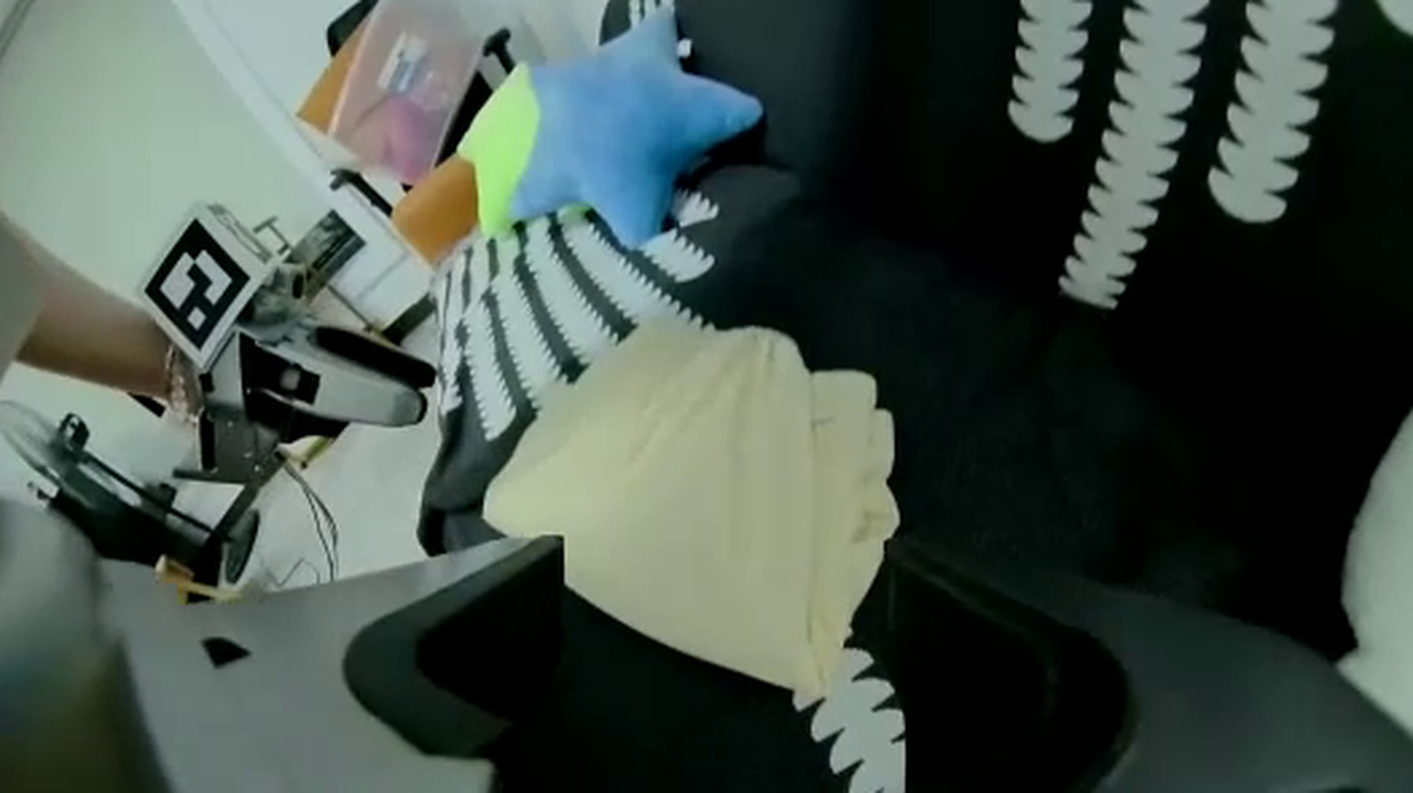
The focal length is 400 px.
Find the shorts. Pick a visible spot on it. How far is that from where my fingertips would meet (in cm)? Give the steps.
Where the fingertips would meet: at (694, 534), depth ≈ 10.7 cm
Shorts: at (699, 493), depth ≈ 22.6 cm
Ahead = object depth - fingertip depth = 22.6 - 10.7 = 11.9 cm
Right of the fingertips ≈ -0.4 cm
Down from the fingertips ≈ 3.4 cm
Distance = sqrt(ahead^2 + right^2 + down^2) = sqrt(11.9^2 + (-0.4)^2 + 3.4^2) = 12.4 cm
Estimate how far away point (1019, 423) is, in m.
0.215
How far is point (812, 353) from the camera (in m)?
0.306
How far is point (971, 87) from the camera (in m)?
0.230
